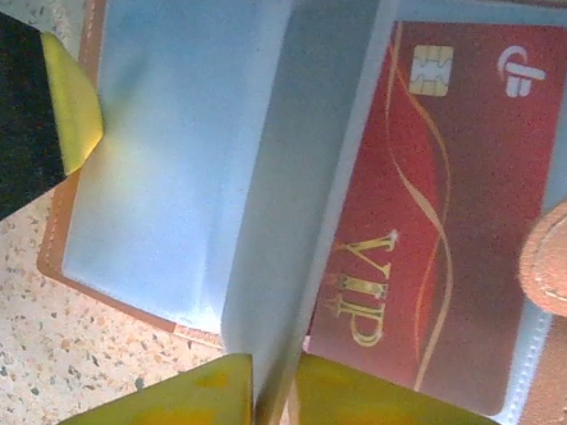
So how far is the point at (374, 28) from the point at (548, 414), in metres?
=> 0.093
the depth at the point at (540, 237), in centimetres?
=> 8.2
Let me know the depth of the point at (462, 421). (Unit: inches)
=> 2.6
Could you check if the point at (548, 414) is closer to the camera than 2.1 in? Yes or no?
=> No
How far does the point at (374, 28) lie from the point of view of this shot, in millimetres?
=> 83
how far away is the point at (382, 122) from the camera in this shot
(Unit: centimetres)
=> 12.0
